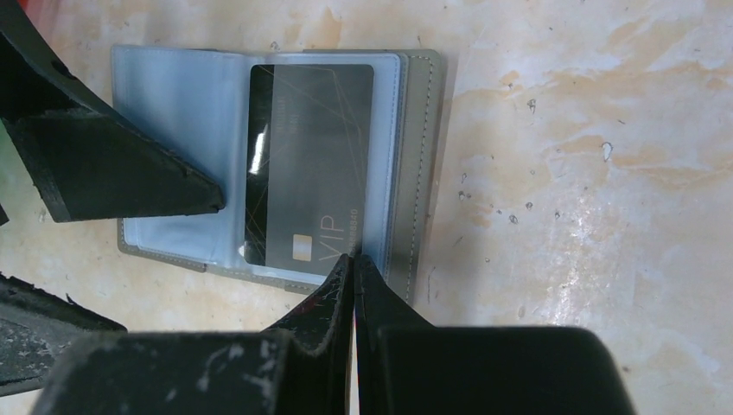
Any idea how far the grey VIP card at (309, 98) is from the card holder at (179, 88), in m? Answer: 0.062m
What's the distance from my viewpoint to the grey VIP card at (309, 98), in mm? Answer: 149mm
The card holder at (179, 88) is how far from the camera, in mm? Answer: 164mm
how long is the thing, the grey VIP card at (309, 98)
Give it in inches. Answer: 3.3in
